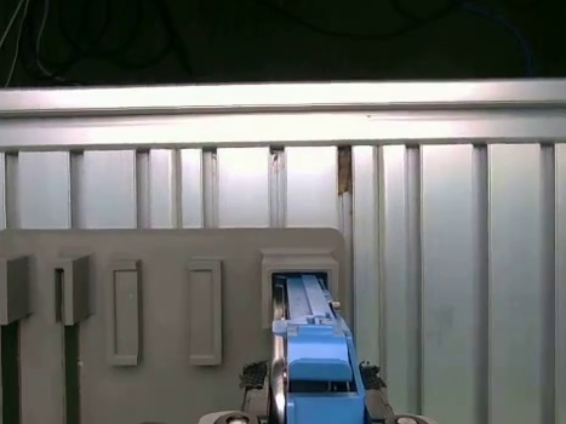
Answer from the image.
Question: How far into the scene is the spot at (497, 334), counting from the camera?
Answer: I'd estimate 0.287 m.

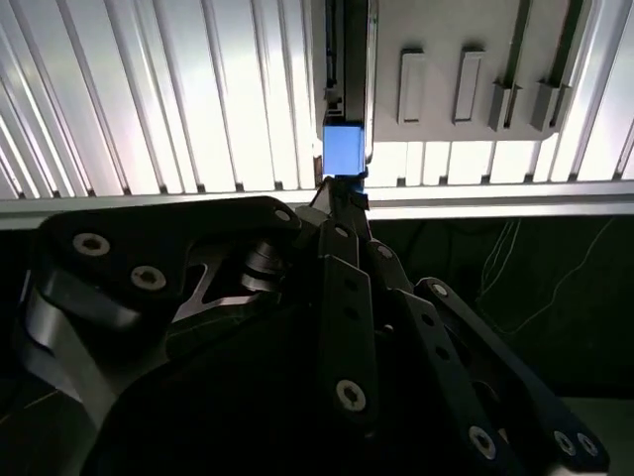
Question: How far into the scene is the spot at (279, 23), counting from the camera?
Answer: I'd estimate 0.312 m.

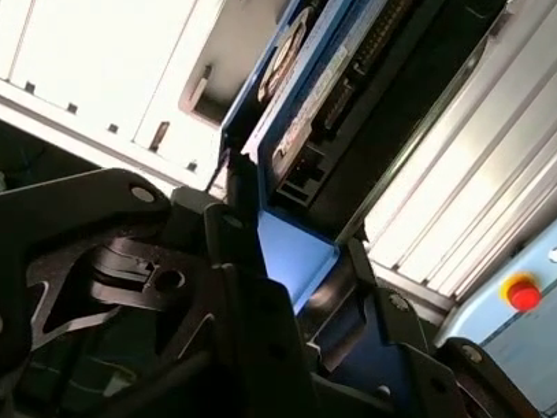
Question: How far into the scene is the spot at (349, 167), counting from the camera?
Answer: I'd estimate 0.128 m.

